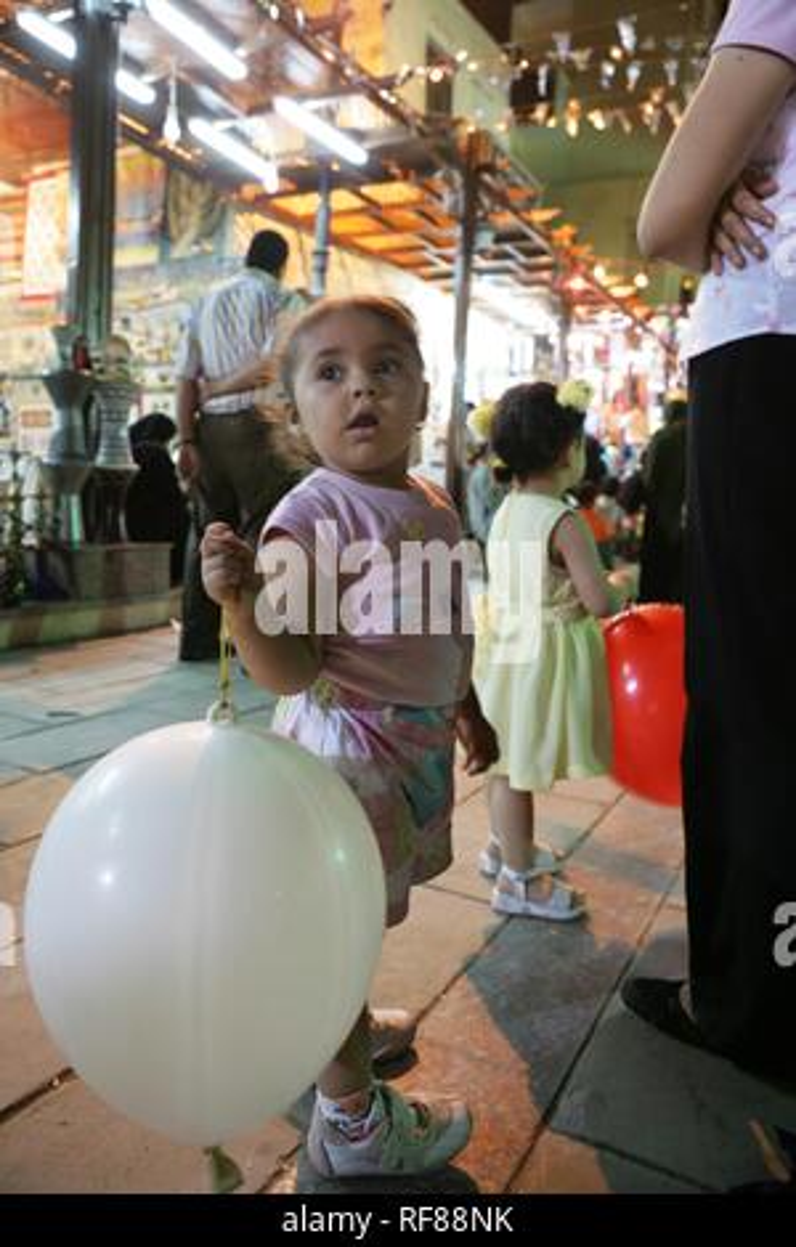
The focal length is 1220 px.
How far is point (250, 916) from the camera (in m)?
1.096
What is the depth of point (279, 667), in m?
1.299
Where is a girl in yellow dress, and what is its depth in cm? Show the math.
Position in the image: (539, 643)
Edge pixels: (534, 914), (545, 383)
Size in the image = √((545 - 534)² + (914 - 383)²) = 531 px
Physical size ≈ 89.5 cm
Distance from the camera = focal length · physical size / size in the image = 1220 · 89.5 / 531 = 205.6 cm
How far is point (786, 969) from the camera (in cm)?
139.7
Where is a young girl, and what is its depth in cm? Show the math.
Position in the image: (362, 672)
Edge pixels: (338, 306), (401, 1174)
Size in the image = √((401 - 338)² + (1174 - 306)²) = 870 px
Physical size ≈ 99.5 cm
Distance from the camera = focal length · physical size / size in the image = 1220 · 99.5 / 870 = 139.5 cm
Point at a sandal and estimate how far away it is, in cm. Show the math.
Position in the image: (537, 908)
Edge pixels: (492, 892), (585, 908)
Size in the image = √((585 - 492)² + (908 - 892)²) = 94 px
Physical size ≈ 15.1 cm
Distance from the camera = focal length · physical size / size in the image = 1220 · 15.1 / 94 = 196.0 cm
